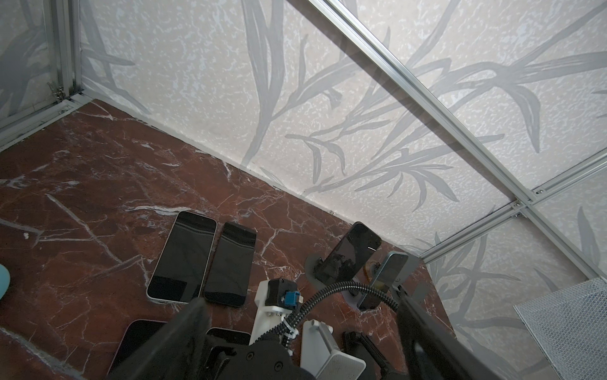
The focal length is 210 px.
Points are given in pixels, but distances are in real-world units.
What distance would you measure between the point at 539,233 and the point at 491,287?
207mm

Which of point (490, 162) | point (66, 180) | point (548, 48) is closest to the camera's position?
point (66, 180)

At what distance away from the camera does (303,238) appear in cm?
55.0

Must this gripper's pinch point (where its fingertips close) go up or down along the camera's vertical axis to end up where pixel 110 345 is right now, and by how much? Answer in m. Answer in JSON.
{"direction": "down", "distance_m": 0.125}

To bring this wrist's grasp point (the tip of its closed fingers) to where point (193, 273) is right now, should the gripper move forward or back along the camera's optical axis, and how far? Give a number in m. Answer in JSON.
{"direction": "forward", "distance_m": 0.253}

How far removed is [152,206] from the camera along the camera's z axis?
0.381 metres

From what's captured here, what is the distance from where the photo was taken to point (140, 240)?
13.36 inches

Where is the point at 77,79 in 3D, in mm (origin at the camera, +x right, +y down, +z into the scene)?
(-475, -216, 450)

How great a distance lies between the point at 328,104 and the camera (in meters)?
0.510

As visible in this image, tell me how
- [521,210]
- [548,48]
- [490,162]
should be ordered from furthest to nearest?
[521,210] > [490,162] > [548,48]

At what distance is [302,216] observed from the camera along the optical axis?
599 mm

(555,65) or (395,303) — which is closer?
(395,303)

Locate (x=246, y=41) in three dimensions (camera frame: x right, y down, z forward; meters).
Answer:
(-0.112, -0.277, 0.427)

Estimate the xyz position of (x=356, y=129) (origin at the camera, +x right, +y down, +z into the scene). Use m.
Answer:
(0.139, -0.145, 0.552)

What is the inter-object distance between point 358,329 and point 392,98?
1.644ft

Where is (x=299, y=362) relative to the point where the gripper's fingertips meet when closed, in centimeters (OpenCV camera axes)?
(-0.4, 22.8, 27.3)

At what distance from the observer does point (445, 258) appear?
847 millimetres

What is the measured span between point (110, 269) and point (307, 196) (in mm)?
492

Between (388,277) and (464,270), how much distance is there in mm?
517

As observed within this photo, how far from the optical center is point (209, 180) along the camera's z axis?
0.490m

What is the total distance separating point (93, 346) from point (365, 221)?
2.322 feet

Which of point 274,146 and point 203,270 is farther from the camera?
point 274,146

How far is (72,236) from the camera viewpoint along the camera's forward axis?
0.971 ft

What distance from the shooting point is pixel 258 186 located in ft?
1.861

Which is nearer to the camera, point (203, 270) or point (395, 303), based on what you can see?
point (395, 303)

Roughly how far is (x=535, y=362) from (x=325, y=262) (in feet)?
2.123

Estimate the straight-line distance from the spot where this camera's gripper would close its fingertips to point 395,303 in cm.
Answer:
19.8
